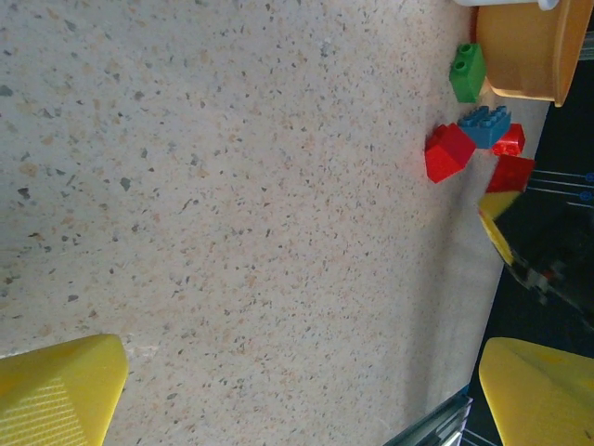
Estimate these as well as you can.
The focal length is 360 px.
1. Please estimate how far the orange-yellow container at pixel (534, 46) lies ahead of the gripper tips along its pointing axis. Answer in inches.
9.7
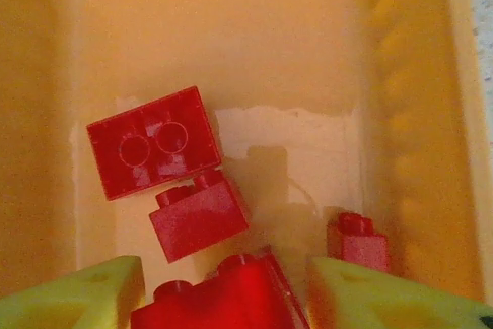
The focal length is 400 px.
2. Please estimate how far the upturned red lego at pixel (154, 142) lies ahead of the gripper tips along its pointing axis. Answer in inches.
2.7
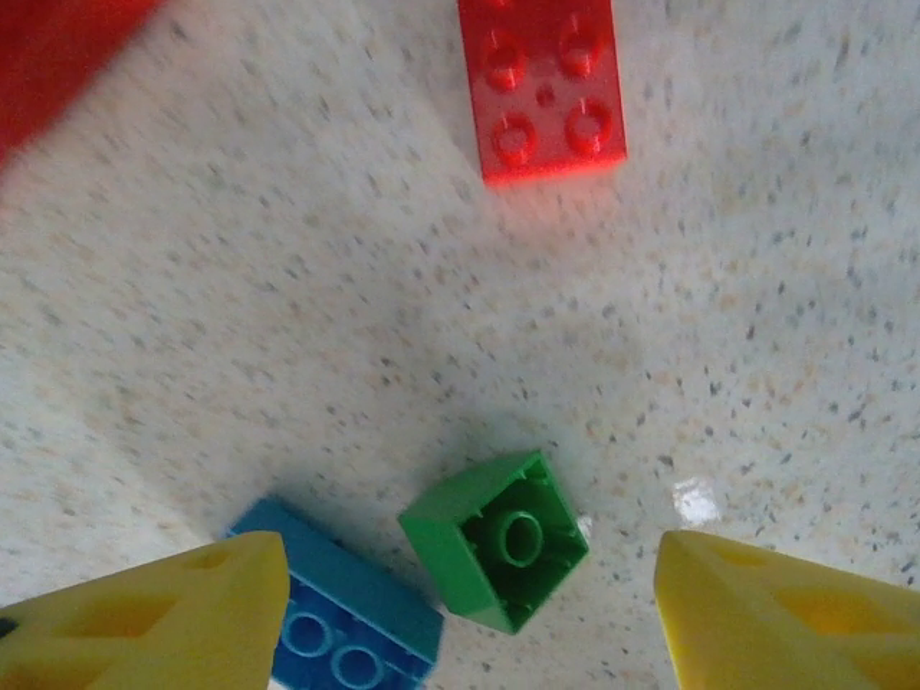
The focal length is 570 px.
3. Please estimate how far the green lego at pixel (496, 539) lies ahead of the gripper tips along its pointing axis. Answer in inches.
1.3
